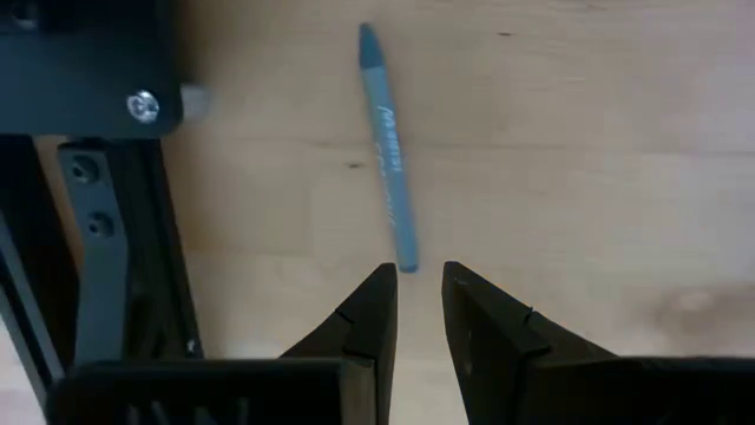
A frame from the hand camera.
the move, not forward, that aims the claw at the grey-blue crayon at 371,54? Use millimeters. No need to be exact. Use a full sentence.
To line the gripper up with the grey-blue crayon at 371,54, it should move 13 millimeters left and 62 millimeters up.
By how much should the gripper move forward to bring its tips level with the grey-blue crayon at 371,54? Use millimeters. No need to be exact. Use a full sentence.
Depth-wise, along the approach, the grey-blue crayon at 371,54 lies in front of the fingers by 38 millimeters.
